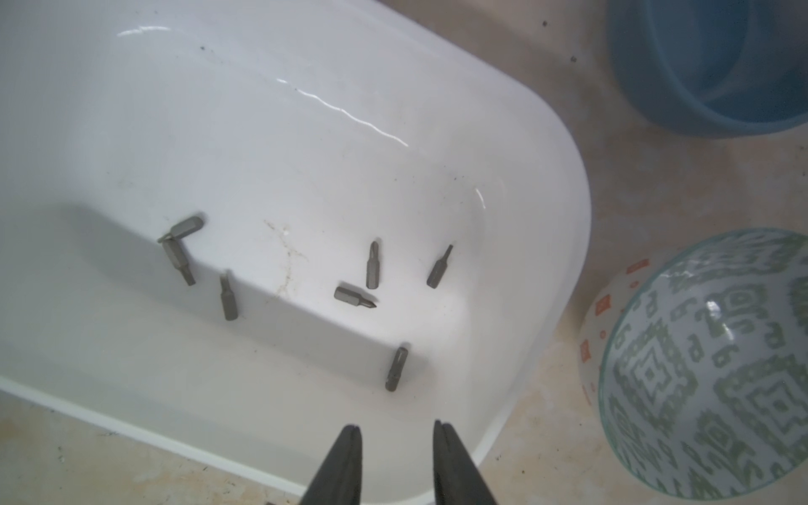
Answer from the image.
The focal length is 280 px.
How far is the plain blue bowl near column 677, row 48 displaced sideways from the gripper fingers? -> It's 14.2 cm to the right.
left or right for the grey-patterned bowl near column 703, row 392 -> My answer: right.
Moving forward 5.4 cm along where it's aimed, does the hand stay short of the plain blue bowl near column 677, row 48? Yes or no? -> Yes
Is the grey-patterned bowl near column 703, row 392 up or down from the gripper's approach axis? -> Move the gripper down.
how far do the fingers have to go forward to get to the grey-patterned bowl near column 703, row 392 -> I'd say 5.5 cm.
